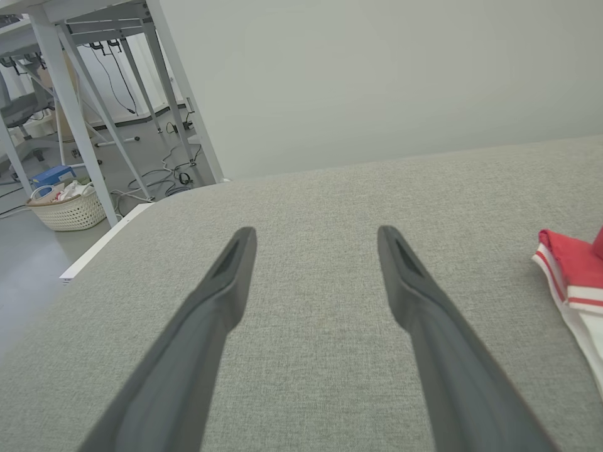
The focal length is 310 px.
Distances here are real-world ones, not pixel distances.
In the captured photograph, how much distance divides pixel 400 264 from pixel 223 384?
0.609 ft

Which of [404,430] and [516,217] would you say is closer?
[404,430]

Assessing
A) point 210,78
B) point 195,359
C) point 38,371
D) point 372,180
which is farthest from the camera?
point 210,78

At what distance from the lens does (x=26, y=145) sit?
2.375 meters

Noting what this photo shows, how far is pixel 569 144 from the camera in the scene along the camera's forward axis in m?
0.399

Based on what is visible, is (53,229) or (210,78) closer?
(210,78)

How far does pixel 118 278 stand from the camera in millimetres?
349

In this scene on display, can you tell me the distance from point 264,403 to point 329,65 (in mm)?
599

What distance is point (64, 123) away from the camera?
219.7cm

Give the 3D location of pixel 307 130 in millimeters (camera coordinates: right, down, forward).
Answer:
(14, -219, 695)

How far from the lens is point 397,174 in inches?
16.11

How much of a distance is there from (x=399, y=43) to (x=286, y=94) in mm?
245

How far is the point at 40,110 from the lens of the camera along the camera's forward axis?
2241mm

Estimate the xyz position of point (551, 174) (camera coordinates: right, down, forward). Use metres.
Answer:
(0.281, -0.057, 0.331)

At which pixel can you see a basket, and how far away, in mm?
(70, 212), 1271 mm

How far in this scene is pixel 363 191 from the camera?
1.253 feet

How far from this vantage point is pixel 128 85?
8.147 feet

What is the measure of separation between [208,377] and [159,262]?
12.43 inches
